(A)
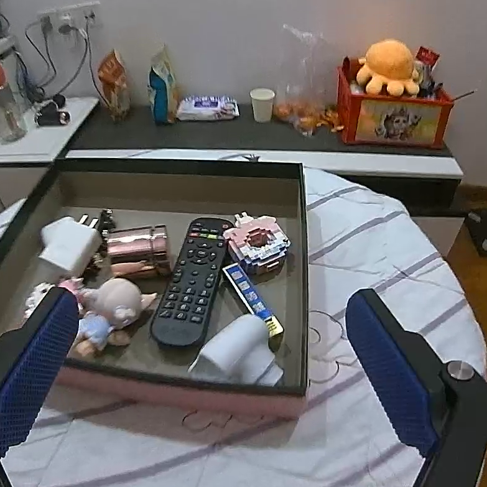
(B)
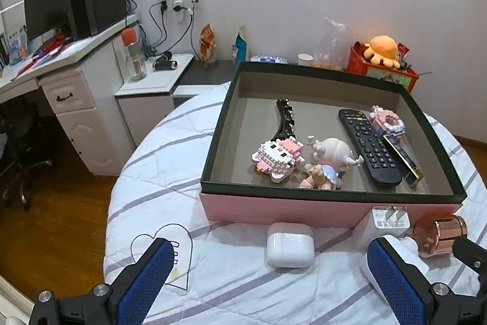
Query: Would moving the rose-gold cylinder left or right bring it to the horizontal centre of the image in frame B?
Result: Left.
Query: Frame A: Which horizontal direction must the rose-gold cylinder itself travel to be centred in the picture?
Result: Right.
